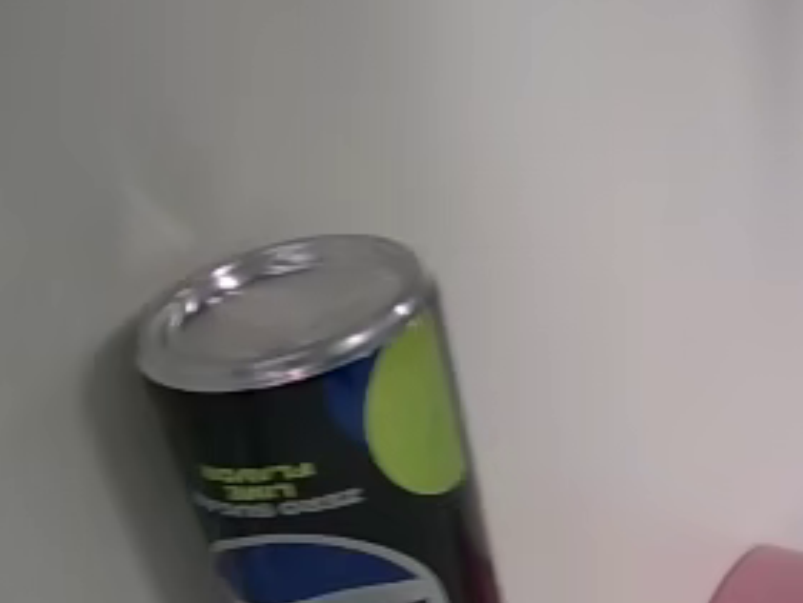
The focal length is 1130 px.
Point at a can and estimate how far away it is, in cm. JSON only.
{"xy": [332, 524], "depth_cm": 18.4}
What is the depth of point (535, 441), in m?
0.321
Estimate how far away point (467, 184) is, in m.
0.272
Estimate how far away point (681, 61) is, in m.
0.350
